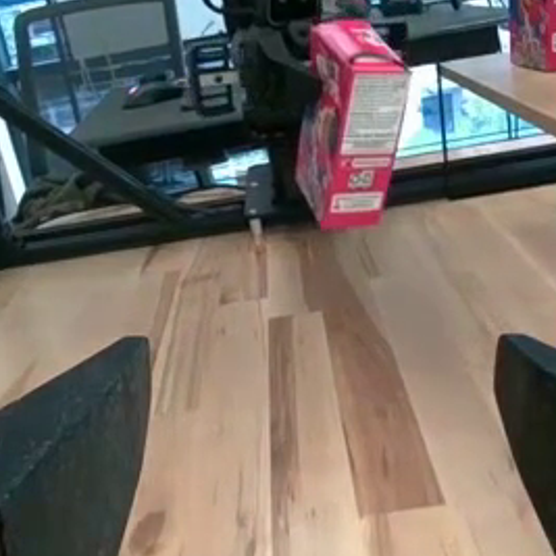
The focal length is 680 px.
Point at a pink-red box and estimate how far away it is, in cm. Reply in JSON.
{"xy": [348, 134], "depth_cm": 43.1}
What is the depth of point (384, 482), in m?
0.359
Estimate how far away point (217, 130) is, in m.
1.103
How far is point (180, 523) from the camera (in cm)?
35.6
